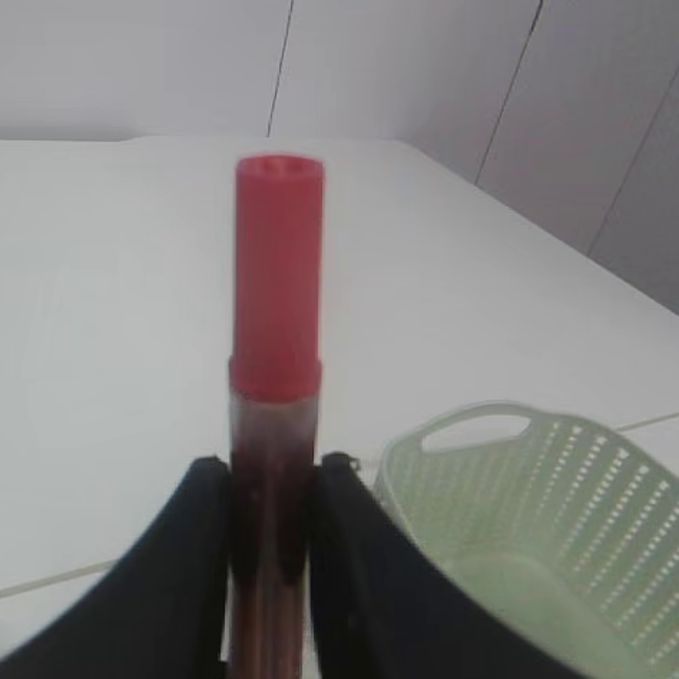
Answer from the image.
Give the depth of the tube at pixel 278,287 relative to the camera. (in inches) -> 3.8
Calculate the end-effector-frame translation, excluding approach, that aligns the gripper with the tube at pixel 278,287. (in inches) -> right by 0.0 / up by 1.7
